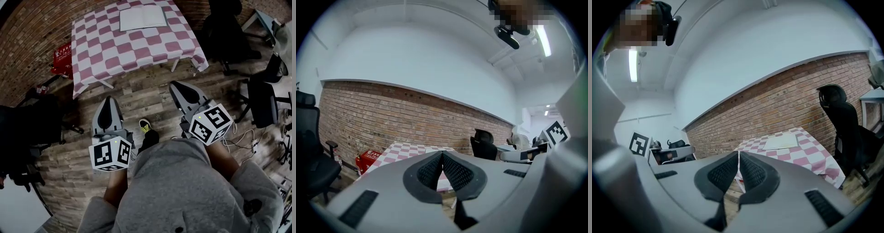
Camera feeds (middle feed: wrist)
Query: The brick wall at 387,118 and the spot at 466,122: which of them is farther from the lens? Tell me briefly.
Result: Looks like the spot at 466,122.
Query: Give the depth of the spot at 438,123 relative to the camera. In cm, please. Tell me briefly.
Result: About 94.8 cm.
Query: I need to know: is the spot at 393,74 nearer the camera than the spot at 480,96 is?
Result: Yes.
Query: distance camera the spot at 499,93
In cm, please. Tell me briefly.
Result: Roughly 131.8 cm.
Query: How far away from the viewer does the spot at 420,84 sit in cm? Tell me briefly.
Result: Roughly 75.0 cm.
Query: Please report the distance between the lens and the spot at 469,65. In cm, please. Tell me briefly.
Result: Roughly 102.2 cm from the viewpoint.
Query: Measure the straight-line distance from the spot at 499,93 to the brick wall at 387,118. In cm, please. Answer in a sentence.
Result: I'd say 222.7 cm.
